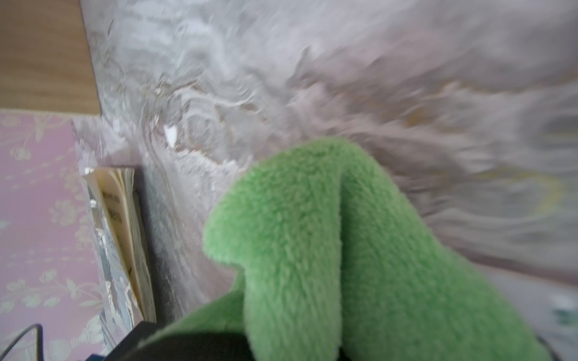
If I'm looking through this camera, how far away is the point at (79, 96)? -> Somewhere near 9.7 inches.
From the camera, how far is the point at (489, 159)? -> Close to 2.4 inches.
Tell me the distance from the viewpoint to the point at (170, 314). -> 8.5 inches, roughly.
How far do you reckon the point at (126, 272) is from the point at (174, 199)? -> My estimate is 4.5 inches.
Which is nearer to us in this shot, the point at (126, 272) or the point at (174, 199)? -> The point at (174, 199), I think.
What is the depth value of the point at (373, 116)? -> Roughly 3.1 inches.
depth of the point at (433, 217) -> Somewhere near 2.8 inches.
